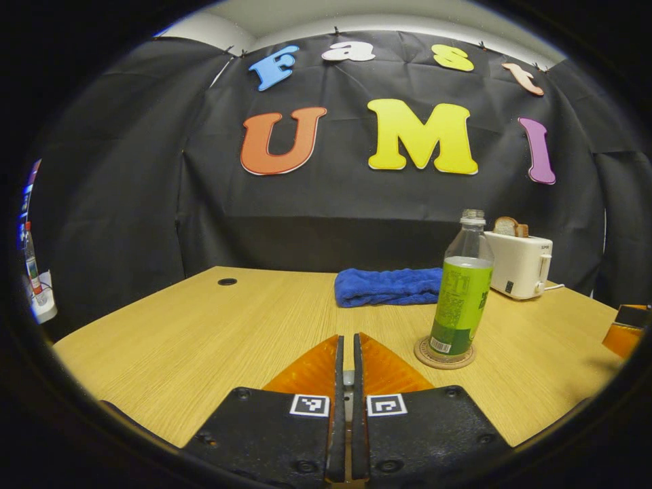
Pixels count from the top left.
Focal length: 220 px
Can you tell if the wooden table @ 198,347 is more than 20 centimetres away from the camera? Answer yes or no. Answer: yes
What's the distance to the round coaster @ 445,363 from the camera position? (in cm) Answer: 19.8 centimetres.
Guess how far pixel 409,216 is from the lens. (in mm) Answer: Pixel 409,216 sits about 566 millimetres away.
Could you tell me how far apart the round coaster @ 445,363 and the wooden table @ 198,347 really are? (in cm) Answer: Somewhere around 33.1 centimetres.
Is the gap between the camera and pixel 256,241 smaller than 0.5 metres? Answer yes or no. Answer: no
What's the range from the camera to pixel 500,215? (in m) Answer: 0.494 metres or so.
